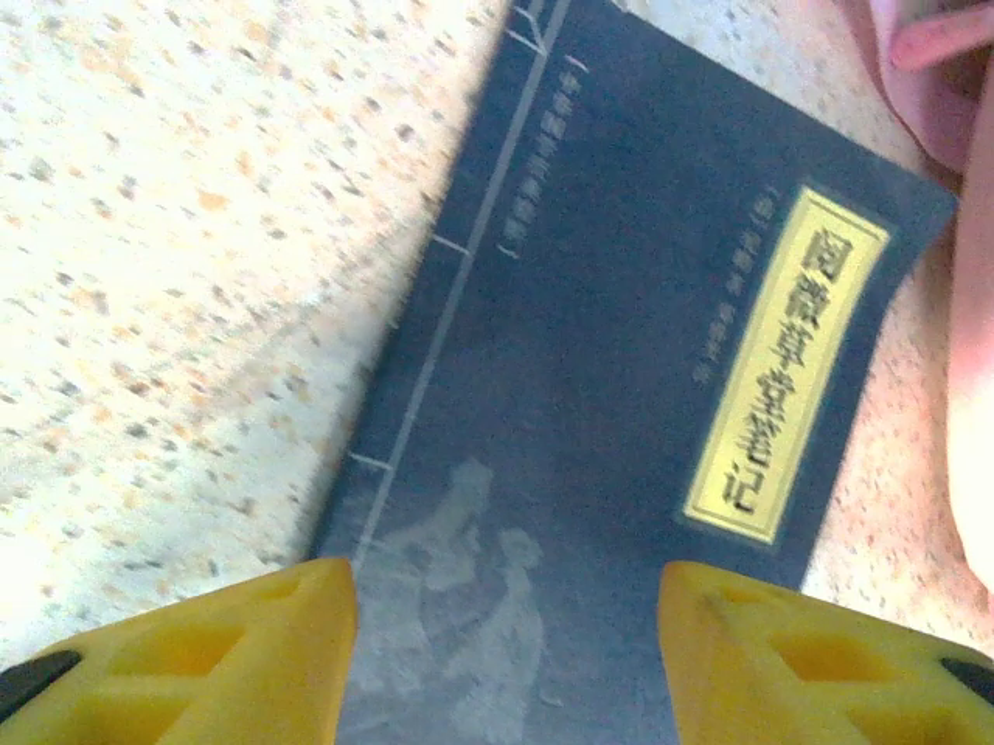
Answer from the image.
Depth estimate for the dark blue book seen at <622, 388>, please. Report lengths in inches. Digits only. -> 5.9
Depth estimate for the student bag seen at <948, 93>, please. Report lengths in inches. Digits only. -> 7.7
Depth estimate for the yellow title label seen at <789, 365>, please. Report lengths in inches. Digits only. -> 6.5
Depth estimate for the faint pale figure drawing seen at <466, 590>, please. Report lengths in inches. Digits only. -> 5.4
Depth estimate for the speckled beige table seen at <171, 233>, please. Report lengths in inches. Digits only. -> 4.6
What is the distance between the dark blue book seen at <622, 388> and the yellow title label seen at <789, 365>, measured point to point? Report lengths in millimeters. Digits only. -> 52
